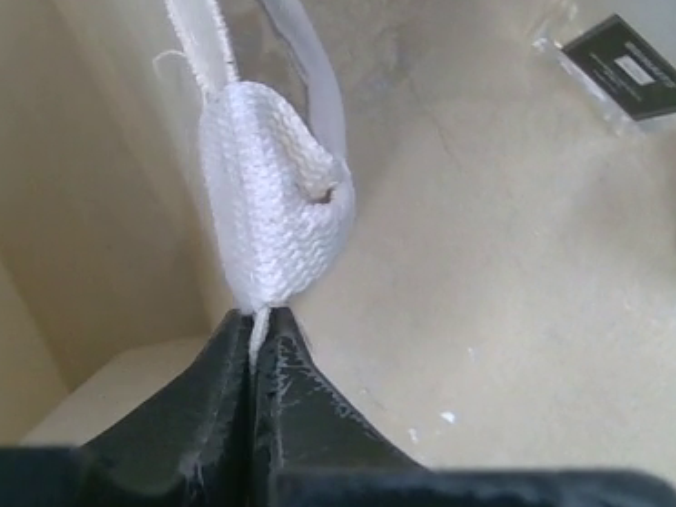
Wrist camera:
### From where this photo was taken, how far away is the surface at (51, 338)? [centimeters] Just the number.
39.0

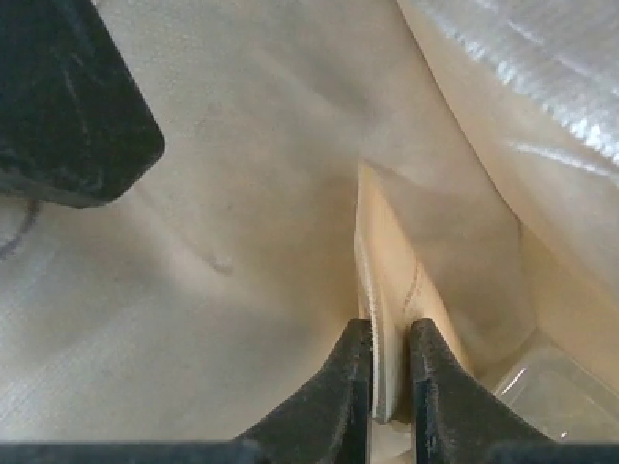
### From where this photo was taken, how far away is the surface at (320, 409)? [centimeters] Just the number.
9.1

